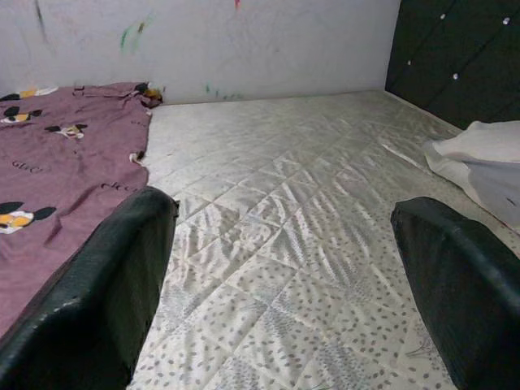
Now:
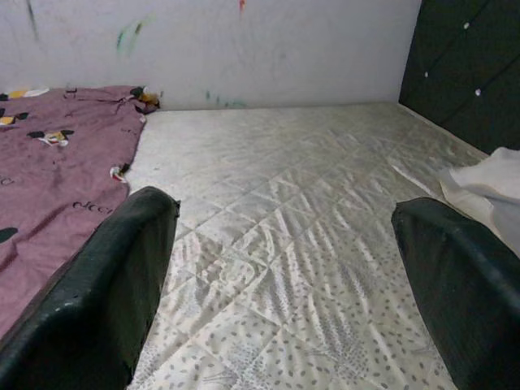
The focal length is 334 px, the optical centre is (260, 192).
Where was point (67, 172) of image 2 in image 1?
[89, 160]
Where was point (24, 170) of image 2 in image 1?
[49, 159]
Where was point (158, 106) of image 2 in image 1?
[161, 101]
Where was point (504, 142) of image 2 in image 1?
[479, 117]
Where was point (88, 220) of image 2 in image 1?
[118, 197]
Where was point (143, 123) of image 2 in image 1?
[150, 116]
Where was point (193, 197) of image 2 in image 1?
[208, 176]
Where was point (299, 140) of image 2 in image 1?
[296, 125]
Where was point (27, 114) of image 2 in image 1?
[40, 111]
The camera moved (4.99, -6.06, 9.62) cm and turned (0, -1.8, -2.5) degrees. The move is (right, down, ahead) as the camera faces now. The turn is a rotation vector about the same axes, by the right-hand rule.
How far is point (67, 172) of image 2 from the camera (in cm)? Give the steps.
In image 1: (89, 160)
Lens distortion: small
Corrected for the turn = (89, 160) rotated by (0, 1.8, 2.5) degrees = (104, 153)
Disparity in x = 104 - 67 = 37 px
Pixels from centre = 104 - 260 = -156 px
Depth = (focal length * move right - pixels from centre * move ahead) / disparity = (334 * 4.99 - (-156) * 9.62) / 37 = (1666.66 - (-1500.72)) / 37 = 3167.38 / 37 = 85.6 cm
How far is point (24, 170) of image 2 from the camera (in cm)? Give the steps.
In image 1: (49, 159)
Lens distortion: small
Corrected for the turn = (49, 159) rotated by (0, 1.8, 2.5) degrees = (65, 151)
Disparity in x = 65 - 24 = 41 px
Pixels from centre = 65 - 260 = -195 px
Depth = (focal length * move right - pixels from centre * move ahead) / disparity = (334 * 4.99 - (-195) * 9.62) / 41 = (1666.66 - (-1875.9)) / 41 = 3542.56 / 41 = 86.4 cm
